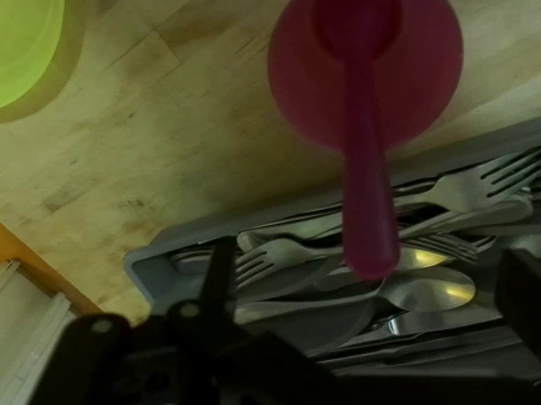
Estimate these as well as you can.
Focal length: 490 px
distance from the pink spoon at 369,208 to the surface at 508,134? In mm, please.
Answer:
about 123 millimetres
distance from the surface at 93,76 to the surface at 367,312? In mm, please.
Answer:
about 245 millimetres
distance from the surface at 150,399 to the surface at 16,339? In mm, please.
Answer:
about 1770 millimetres
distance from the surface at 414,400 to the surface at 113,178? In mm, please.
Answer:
about 294 millimetres
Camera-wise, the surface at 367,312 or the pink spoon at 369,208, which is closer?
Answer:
the pink spoon at 369,208
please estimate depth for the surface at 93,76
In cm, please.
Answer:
about 30.2 centimetres
